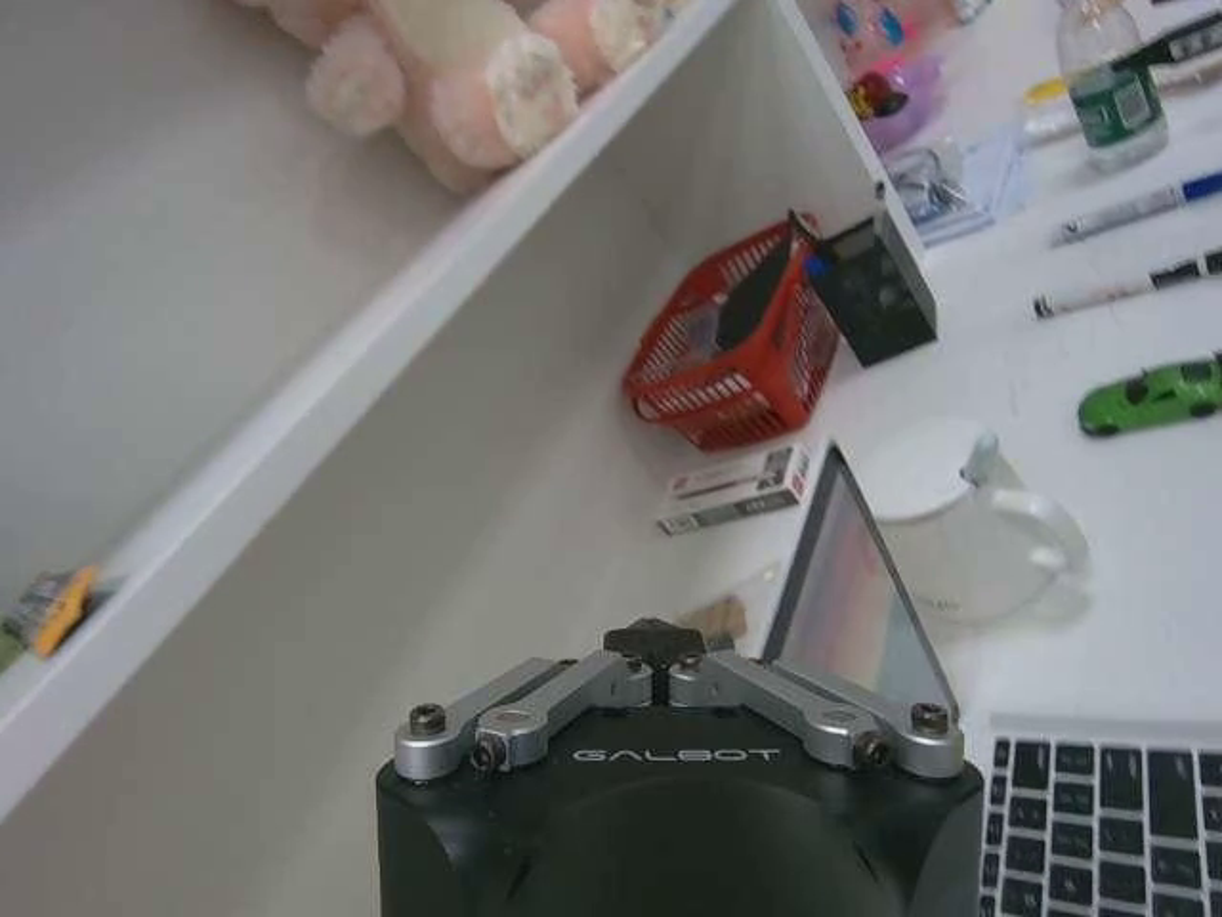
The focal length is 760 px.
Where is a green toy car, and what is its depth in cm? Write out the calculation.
Location: (1173, 392)
Endpoints: (1146, 372), (1158, 424)
Size in the image = sqrt((1158 - 1146)^2 + (424 - 372)^2) = 53 px
Physical size: about 3.3 cm
Distance from the camera = focal length * physical size / size in the image = 760 * 3.3 / 53 = 47.3 cm
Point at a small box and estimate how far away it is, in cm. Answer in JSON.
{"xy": [766, 482], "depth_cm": 63.9}
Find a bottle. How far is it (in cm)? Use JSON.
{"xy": [1117, 106], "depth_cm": 63.9}
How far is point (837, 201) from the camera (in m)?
0.75
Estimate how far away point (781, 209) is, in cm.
78.5
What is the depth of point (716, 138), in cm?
75.7
